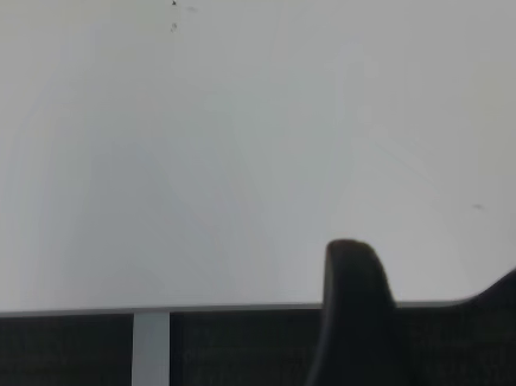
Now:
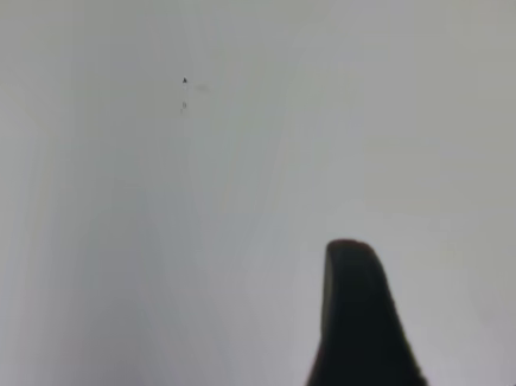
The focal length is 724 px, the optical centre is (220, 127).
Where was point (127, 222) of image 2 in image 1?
[120, 133]
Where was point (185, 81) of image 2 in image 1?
[174, 3]
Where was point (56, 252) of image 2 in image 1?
[50, 163]
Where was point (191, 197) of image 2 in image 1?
[183, 109]
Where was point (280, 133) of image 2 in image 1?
[270, 48]
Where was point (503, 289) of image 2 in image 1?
[493, 184]
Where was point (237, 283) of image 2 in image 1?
[230, 187]
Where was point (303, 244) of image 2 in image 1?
[294, 149]
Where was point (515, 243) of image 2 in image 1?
[504, 141]
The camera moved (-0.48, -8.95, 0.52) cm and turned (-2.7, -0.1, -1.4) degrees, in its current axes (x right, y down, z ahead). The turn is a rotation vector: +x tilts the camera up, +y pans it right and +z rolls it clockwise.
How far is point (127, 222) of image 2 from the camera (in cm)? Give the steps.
In image 1: (120, 133)
Lens distortion: small
With the camera's turn undone = (120, 133) rotated by (2.7, 0.1, 1.4) degrees = (122, 96)
Disparity in y = 96 − 222 = -126 px
Pixels from centre = 96 − 127 = -31 px
Depth = (focal length × move down − pixels from centre × move ahead) / disparity = (724 × (-8.95) − (-31) × 0.52) / (-126) = (-6479.8 − (-16.12)) / (-126) = -6463.68 / (-126) = 51.3 cm
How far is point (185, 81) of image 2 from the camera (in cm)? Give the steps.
In image 1: (174, 3)
Lens distortion: small
With the camera's turn undone = (174, 3) rotated by (2.7, 0.1, 1.4) degrees = (178, -33)
Disparity in y = -33 − 81 = -114 px
Pixels from centre = -33 − 127 = -160 px
Depth = (focal length × move down − pixels from centre × move ahead) / disparity = (724 × (-8.95) − (-160) × 0.52) / (-114) = (-6479.8 − (-83.2)) / (-114) = -6396.6 / (-114) = 56.1 cm
